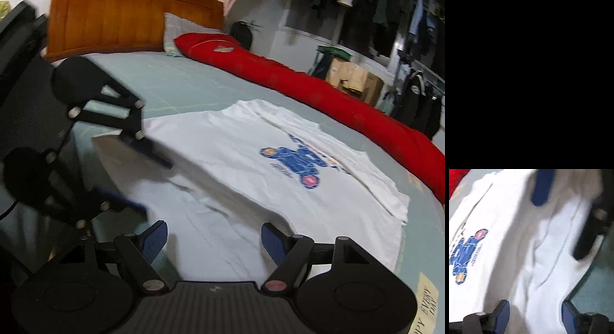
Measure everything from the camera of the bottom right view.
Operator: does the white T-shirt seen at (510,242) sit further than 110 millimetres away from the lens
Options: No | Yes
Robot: Yes
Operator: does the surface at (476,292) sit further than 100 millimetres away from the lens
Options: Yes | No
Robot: Yes
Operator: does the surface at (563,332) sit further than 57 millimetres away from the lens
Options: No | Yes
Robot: Yes
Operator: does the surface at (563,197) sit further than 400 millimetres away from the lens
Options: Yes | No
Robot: No
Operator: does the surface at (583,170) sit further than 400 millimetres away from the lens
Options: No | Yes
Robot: No
